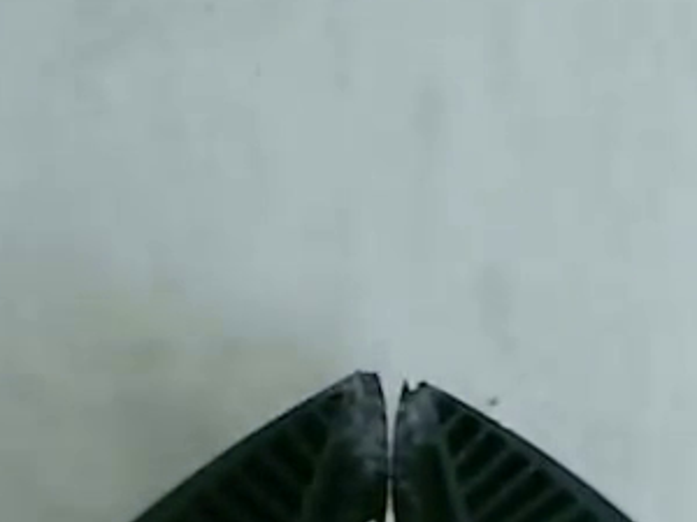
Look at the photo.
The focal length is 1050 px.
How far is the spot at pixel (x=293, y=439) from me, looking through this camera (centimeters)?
~12.2 centimeters

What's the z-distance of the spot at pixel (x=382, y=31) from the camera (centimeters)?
~14.8 centimeters

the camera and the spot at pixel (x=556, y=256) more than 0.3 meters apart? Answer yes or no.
no

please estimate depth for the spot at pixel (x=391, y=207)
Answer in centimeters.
~14.7 centimeters

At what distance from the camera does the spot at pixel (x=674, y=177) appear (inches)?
~5.9 inches

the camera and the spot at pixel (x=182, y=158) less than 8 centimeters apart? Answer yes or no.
no

